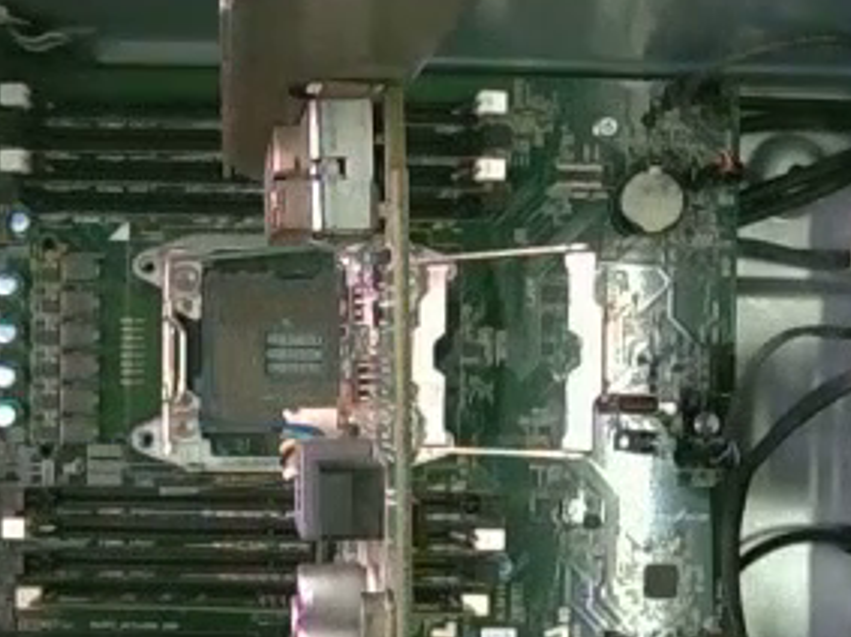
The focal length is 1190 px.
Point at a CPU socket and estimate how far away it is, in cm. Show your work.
Location: (254, 320)
Edge pixels: (237, 235), (237, 470)
Apparent size = 470 − 235 = 235 px
Real size ≈ 7.5 cm
Distance from the camera = focal length × real size ÷ apparent size = 1190 × 7.5 ÷ 235 = 38.0 cm
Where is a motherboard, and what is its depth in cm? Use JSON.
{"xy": [67, 551], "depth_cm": 37.8}
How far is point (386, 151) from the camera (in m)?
0.12
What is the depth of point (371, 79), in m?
0.12
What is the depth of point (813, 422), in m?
0.39
